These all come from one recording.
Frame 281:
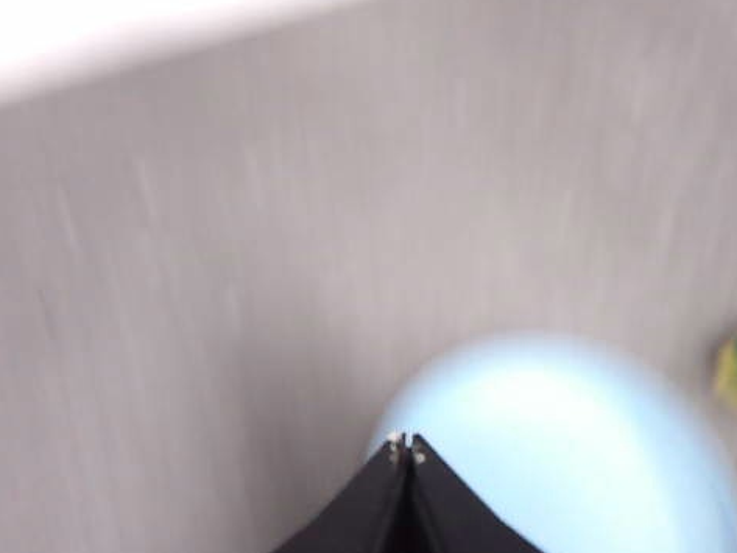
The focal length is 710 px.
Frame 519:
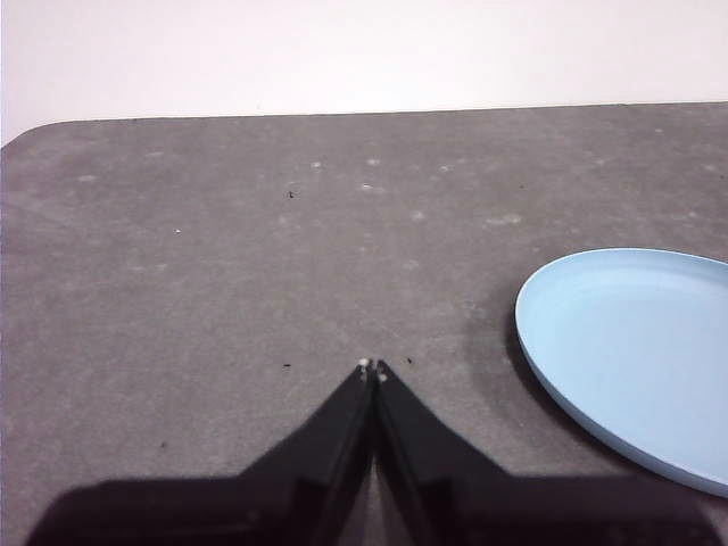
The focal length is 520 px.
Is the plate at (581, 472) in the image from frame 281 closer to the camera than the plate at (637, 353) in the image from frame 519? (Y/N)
N

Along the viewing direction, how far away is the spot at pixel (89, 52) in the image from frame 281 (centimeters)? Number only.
65.1

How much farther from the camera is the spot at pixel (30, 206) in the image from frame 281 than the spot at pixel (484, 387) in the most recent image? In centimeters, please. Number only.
26.1

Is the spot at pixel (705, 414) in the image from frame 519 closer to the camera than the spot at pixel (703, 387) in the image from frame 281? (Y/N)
Y

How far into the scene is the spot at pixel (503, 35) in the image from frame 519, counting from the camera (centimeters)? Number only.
69.6

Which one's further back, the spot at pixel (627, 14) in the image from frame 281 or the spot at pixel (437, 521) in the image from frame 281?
spot at pixel (627, 14) in the image from frame 281

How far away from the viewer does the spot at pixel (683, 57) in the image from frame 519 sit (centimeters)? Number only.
74.5

